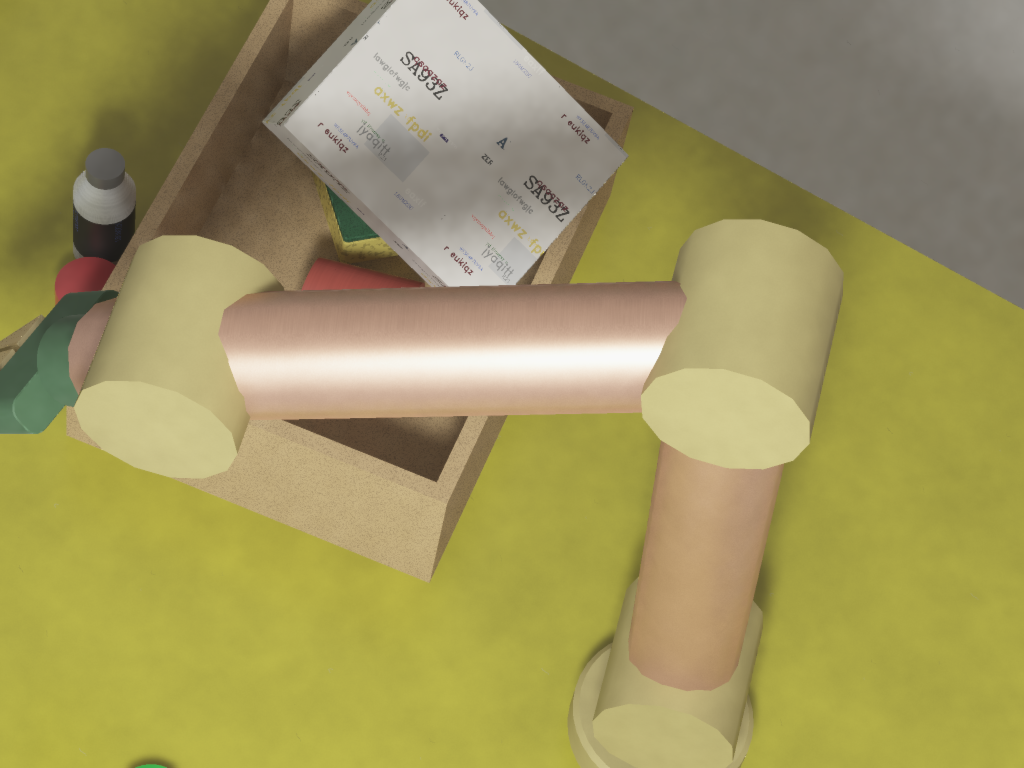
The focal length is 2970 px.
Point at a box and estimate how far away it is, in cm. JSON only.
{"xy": [446, 139], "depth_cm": 221.1}
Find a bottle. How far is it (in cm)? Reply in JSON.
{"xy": [103, 207], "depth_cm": 227.3}
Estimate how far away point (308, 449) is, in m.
2.14
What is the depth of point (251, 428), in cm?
215.0
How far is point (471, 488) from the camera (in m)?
2.27
